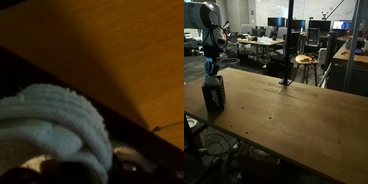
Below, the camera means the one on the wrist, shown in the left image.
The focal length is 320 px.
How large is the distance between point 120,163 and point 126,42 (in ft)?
0.561

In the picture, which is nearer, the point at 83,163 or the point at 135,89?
the point at 83,163

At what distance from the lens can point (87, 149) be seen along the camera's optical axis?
0.466ft

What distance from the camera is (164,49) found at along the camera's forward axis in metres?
0.291

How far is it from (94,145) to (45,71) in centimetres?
14.3

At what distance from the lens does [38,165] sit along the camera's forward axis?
5.58 inches

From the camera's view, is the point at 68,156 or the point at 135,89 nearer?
the point at 68,156

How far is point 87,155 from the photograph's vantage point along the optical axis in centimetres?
13.8

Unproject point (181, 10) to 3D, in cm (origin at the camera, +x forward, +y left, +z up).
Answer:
(29.0, -7.1, 6.6)

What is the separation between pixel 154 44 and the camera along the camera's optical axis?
291 mm

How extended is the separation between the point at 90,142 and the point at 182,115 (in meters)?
0.167

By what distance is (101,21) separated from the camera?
0.948 ft

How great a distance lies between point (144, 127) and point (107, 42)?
80 mm

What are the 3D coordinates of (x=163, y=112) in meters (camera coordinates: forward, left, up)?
(0.291, -0.058, -0.018)

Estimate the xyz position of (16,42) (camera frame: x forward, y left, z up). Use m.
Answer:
(0.287, 0.068, 0.046)

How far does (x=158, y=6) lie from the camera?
0.951 ft

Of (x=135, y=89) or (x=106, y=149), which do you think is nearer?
(x=106, y=149)

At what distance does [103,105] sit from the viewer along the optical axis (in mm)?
274

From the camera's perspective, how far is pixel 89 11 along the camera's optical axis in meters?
0.288

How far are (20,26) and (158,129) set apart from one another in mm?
150
